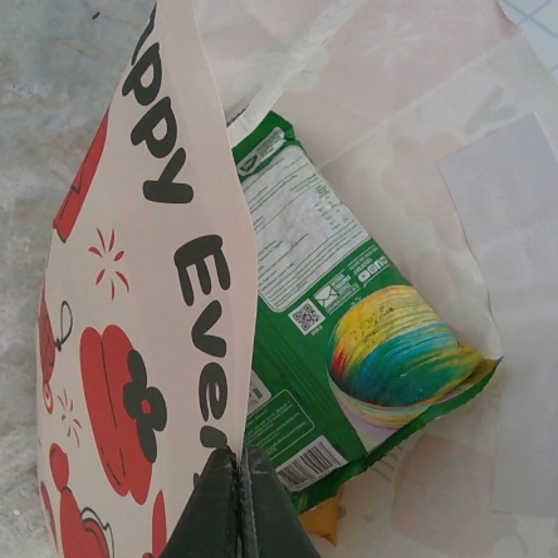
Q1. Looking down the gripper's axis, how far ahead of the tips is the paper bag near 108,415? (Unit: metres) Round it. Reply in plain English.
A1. Still 0.05 m.

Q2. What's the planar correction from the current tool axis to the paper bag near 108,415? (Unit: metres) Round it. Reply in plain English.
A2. The alignment correction needed for the paper bag near 108,415 in the gripper frame is 0.04 m left and 0.03 m down.

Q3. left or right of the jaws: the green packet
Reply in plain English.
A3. For the green packet, it's right.

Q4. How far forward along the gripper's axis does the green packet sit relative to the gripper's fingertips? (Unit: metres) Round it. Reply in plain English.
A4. Approx. 0.10 m.

